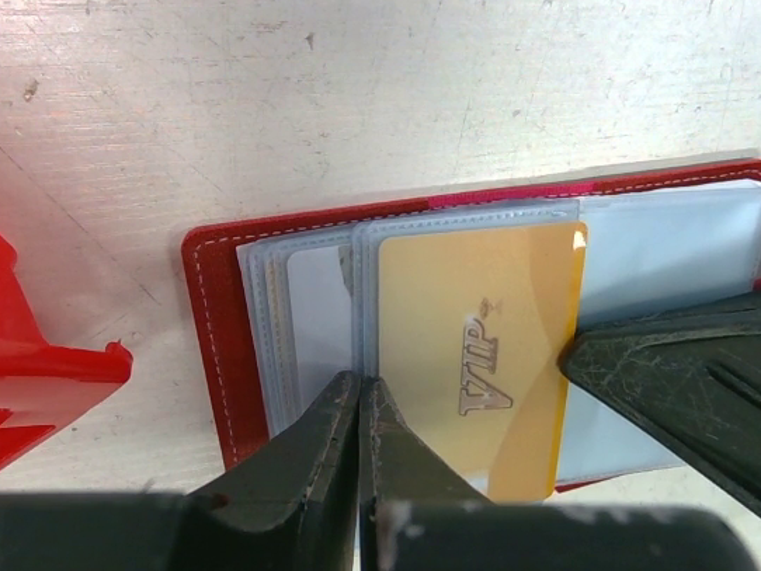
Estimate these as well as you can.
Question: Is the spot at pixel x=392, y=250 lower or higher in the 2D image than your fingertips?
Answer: higher

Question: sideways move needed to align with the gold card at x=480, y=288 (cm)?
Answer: 3.0 cm right

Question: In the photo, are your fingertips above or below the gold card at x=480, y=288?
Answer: below

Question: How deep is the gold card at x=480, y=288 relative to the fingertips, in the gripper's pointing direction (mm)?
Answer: about 23 mm

